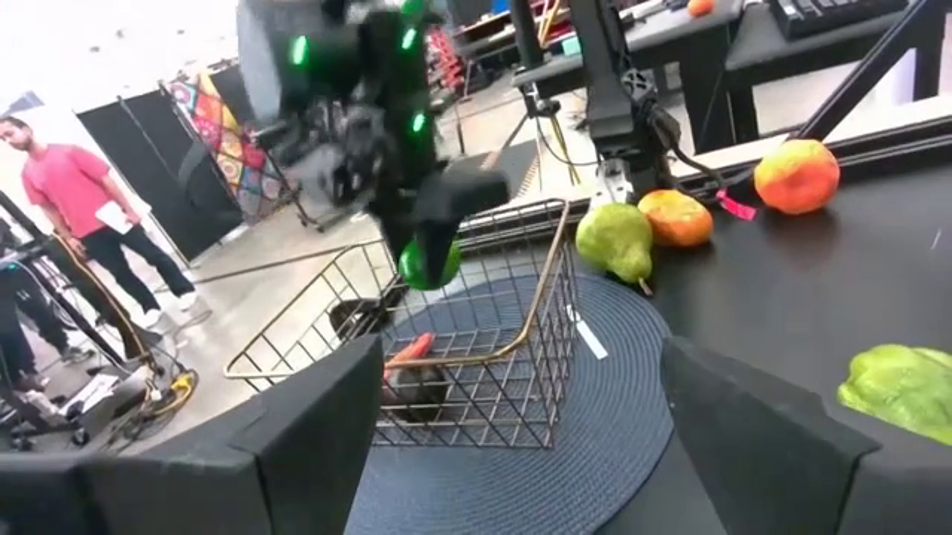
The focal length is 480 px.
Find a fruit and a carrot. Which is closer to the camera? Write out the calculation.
Fruit: pixel (798, 171), depth ≈ 47.1 cm
Carrot: pixel (421, 342), depth ≈ 54.3 cm
Comparison: 47.1 < 54.3
Answer: fruit
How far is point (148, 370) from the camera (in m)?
2.818
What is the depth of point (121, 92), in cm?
386.3
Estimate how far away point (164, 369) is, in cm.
287.7
